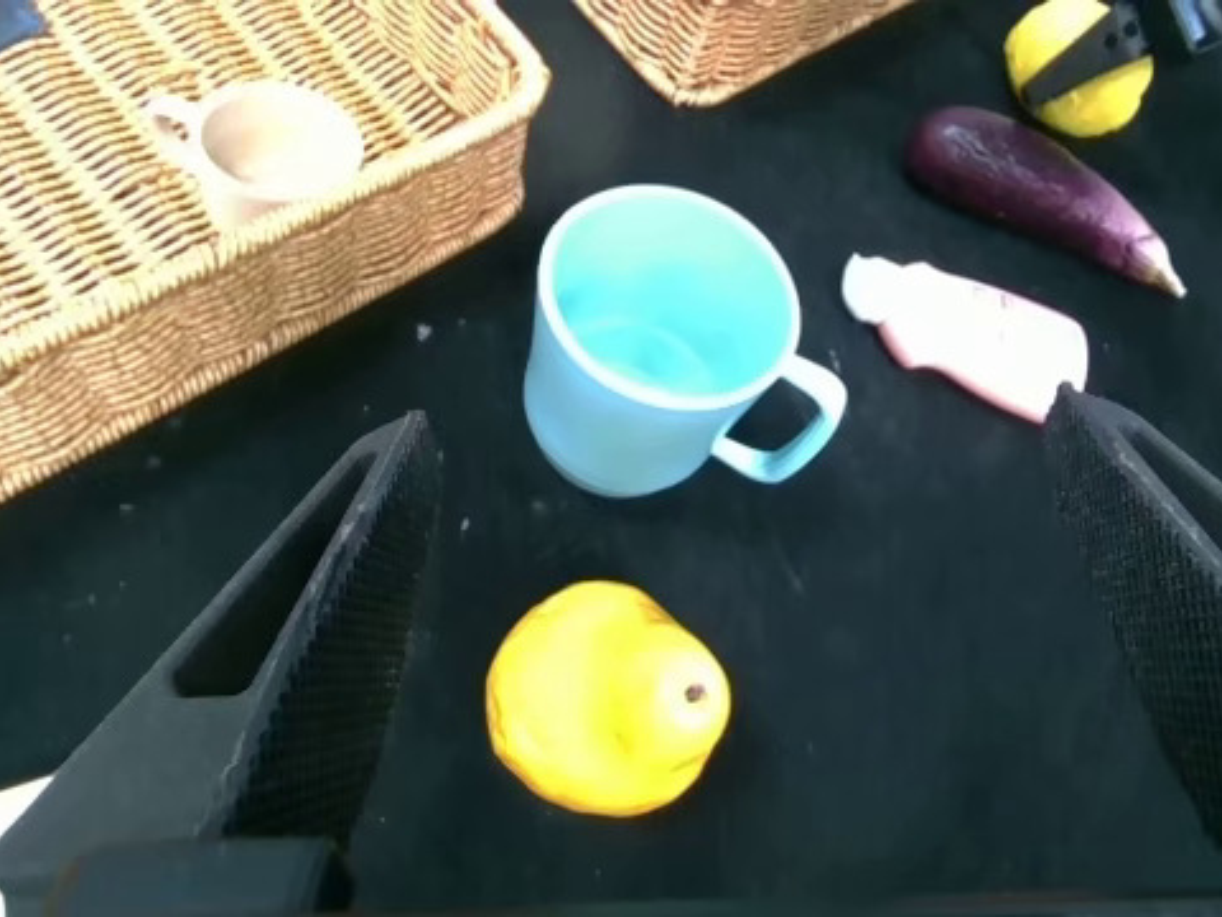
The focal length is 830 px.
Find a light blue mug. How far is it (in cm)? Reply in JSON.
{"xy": [670, 319], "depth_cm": 31.1}
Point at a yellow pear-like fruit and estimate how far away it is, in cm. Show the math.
Pixel: (607, 686)
Edge pixels: (514, 626), (690, 781)
Span in the image = √((690 - 514)² + (781 - 626)²) = 235 px
Real span ≈ 6.9 cm
Distance = focal length · real span / span in the image = 830 · 6.9 / 235 = 24.4 cm
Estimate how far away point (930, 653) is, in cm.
32.4
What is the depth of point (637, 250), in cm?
27.8
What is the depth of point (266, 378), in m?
0.297
